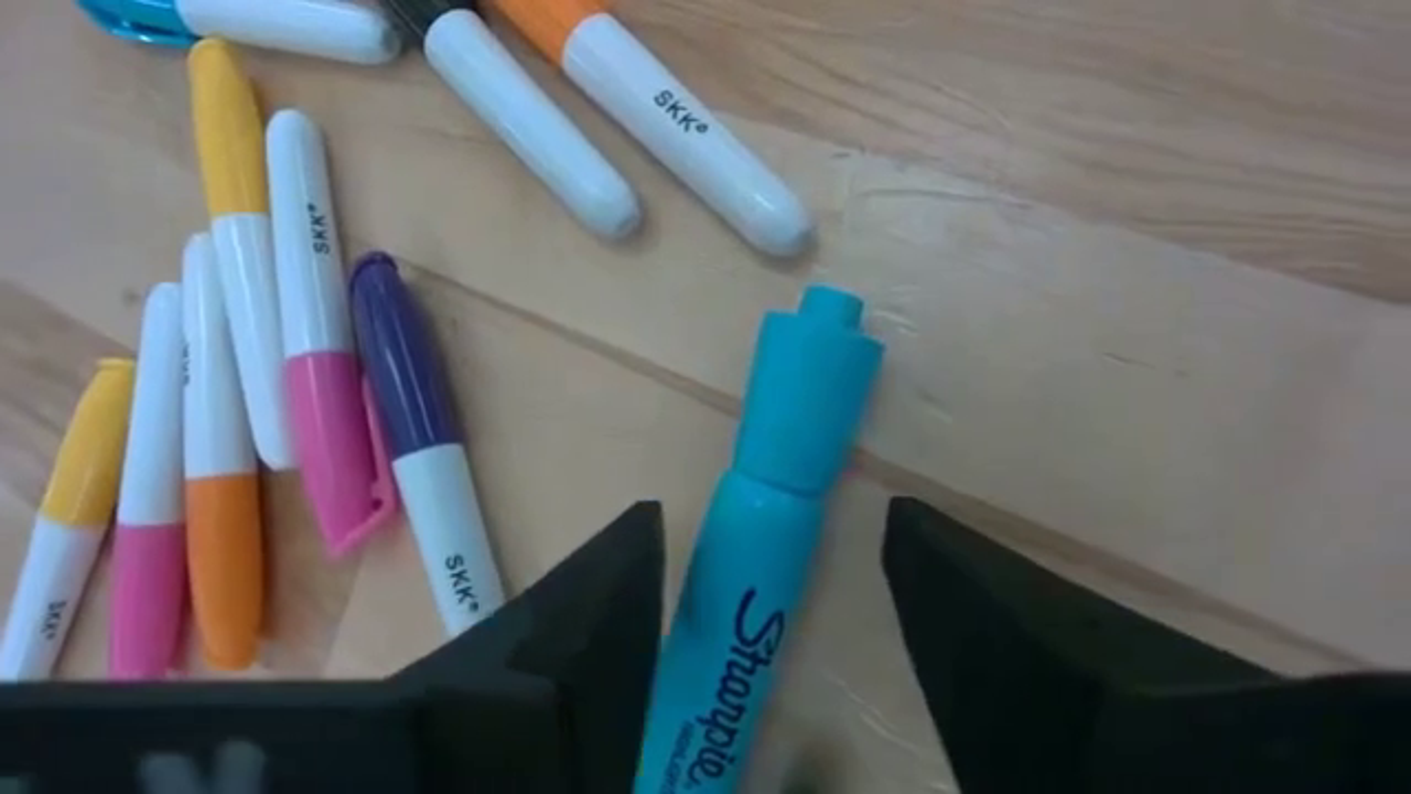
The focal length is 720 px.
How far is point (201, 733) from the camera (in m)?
0.036
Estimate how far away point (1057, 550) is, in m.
0.095
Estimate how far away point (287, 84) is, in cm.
13.5
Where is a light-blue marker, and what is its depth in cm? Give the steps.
Position in the image: (805, 398)
Edge pixels: (699, 529), (812, 564)
Span in pixels = √((812 - 699)² + (564 - 529)²) = 118 px
True span ≈ 1.6 cm
Distance from the camera = focal length × true span / span in pixels = 720 × 1.6 / 118 = 9.8 cm
